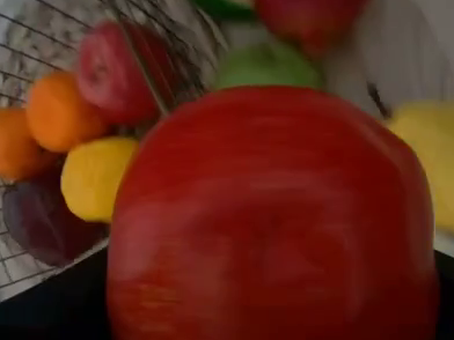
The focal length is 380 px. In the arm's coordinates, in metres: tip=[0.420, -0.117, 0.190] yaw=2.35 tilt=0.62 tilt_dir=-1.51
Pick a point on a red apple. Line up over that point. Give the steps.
Red apple: at (273, 244)
Going straight down, the gripper lands at: (268, 249)
Gap right in the image ≈ 0.020 m
Gap up in the image ≈ 0.007 m
Image right, in the arm's axes = (cos(yaw), sin(yaw)) = (cos(2.35), sin(2.35)) = (-0.703, 0.711)
Image up, in the arm's axes = (-sin(yaw), cos(yaw)) = (-0.711, -0.703)
Move = gap right * image right + gap up * image up = 0.020 * (-0.703, 0.711) + 0.007 * (-0.711, -0.703) = (-0.019, 0.009) m
Target = tip + move = (0.420, -0.117) + (-0.019, 0.009) = (0.401, -0.108) m
Length of the move = sqrt((-0.019)^2 + 0.009^2) = 0.021 m
Lined up already (within 0.02 m)? 0.021 >= 0.02, so no
